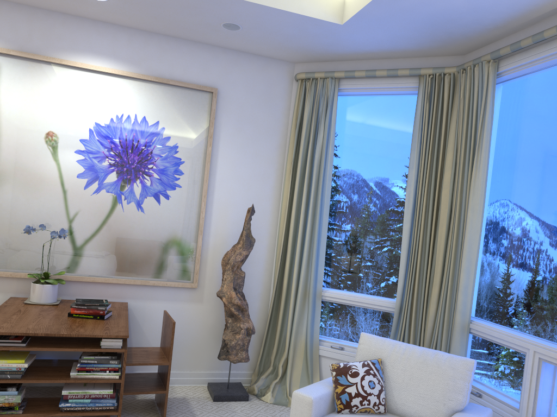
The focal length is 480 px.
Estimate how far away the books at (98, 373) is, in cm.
261.1
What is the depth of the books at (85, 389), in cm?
260.3
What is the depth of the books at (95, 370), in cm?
261.4
